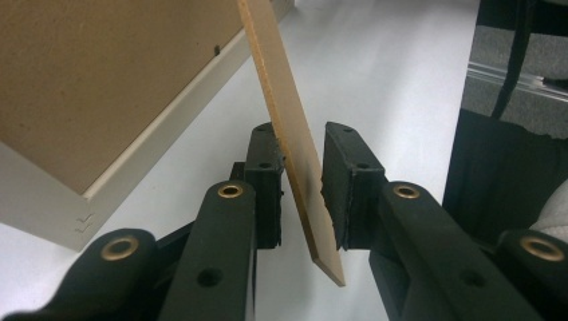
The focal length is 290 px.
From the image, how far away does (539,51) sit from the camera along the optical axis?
1.227 meters

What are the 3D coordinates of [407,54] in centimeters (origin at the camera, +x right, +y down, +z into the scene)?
(9.8, -8.4, 22.9)

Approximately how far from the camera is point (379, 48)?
0.765 feet

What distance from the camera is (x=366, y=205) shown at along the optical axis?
0.084 meters

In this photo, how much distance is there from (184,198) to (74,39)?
0.298 feet

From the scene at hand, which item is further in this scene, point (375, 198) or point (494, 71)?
point (494, 71)

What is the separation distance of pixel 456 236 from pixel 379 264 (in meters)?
0.024

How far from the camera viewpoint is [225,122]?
0.641 feet

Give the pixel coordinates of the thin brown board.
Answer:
(295, 143)

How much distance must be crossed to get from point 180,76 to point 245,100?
46 mm

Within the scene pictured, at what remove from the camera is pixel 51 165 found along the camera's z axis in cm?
13.0

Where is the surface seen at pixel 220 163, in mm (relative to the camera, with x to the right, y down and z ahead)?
(-39, 2, 177)

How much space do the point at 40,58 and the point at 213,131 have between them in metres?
0.094

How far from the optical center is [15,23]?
0.348 ft

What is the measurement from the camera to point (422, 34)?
24.3 centimetres

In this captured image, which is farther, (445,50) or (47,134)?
(445,50)

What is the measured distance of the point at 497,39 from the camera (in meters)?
1.309

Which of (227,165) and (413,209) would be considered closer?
(413,209)
